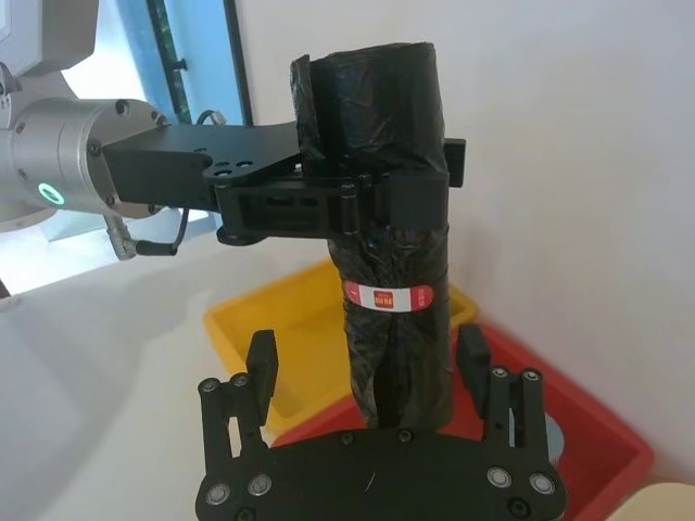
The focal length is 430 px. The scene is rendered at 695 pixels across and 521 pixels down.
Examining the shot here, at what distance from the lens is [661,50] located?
0.789ft

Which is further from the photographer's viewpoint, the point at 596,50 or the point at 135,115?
the point at 596,50

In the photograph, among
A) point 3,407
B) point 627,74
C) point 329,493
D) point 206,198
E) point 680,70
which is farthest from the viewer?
point 3,407

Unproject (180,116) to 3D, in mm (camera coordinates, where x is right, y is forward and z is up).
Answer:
(-594, 1494, 506)

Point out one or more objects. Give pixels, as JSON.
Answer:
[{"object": "dark-framed window", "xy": [201, 55]}]

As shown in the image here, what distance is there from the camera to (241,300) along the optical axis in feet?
1.561

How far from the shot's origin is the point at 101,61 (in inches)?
65.57

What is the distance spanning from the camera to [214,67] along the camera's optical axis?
1.101 meters

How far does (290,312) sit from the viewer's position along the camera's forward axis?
0.524m

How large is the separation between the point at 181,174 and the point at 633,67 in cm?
26.8

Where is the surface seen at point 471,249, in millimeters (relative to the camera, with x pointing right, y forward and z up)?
(124, 432, 11)

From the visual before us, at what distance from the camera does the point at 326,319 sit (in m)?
0.540

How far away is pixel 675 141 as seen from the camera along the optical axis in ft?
0.830

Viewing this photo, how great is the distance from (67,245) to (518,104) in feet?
7.675

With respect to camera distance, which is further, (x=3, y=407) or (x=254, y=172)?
(x=3, y=407)

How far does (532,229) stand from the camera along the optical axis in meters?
0.362

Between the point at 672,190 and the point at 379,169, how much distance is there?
0.229 metres
